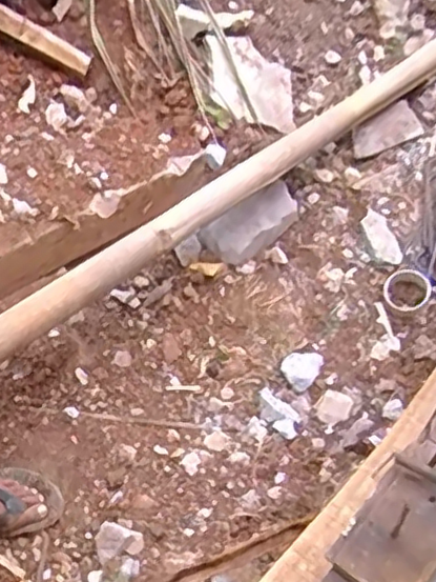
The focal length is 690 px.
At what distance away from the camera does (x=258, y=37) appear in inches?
66.44

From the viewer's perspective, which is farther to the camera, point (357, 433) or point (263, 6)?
point (263, 6)

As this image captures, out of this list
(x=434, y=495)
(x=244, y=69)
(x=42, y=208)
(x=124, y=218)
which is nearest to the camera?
(x=434, y=495)

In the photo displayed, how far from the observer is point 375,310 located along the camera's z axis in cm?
148.1

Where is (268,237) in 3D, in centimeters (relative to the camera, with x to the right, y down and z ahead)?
(10.5, -10.7, 155.7)

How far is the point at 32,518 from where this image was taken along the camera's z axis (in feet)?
3.591

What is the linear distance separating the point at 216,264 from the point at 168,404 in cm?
32.9

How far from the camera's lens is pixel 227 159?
1592mm

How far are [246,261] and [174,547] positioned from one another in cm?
63.6

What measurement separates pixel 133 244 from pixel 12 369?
316 millimetres

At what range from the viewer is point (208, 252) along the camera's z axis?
1474mm

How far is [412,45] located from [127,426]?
4.095 feet

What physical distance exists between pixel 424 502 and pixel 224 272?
1046 mm

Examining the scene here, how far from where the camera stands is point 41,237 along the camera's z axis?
49.49 inches

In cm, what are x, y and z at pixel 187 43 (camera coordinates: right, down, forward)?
(-7.3, -51.3, 159.2)

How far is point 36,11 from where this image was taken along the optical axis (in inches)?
59.60

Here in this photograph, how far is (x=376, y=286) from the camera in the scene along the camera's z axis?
59.35 inches

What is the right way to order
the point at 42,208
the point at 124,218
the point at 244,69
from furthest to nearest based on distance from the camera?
the point at 244,69
the point at 124,218
the point at 42,208

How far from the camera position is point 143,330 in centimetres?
136.6

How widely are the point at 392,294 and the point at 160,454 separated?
60.3cm

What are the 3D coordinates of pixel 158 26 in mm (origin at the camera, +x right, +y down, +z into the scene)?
(-134, -544, 1578)

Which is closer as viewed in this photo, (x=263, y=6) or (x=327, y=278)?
(x=327, y=278)

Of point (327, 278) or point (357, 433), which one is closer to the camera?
point (357, 433)
